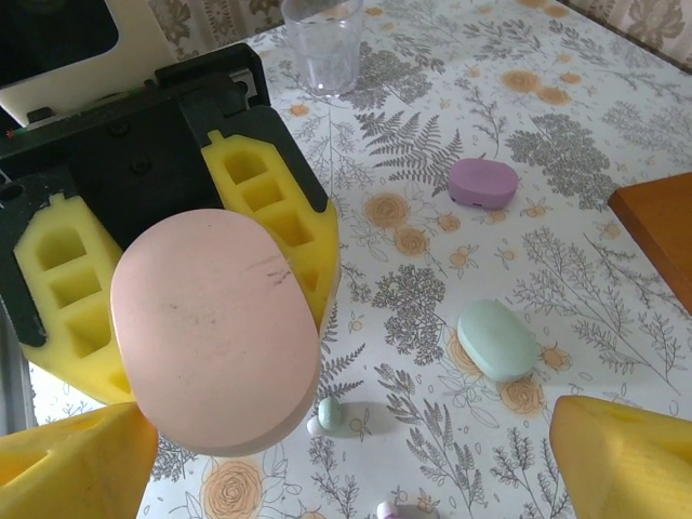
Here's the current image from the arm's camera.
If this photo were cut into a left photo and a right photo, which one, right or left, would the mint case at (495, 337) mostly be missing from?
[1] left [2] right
1
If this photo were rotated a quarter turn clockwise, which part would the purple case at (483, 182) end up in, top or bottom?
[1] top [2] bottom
2
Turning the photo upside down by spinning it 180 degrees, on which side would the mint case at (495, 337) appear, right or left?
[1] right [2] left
2
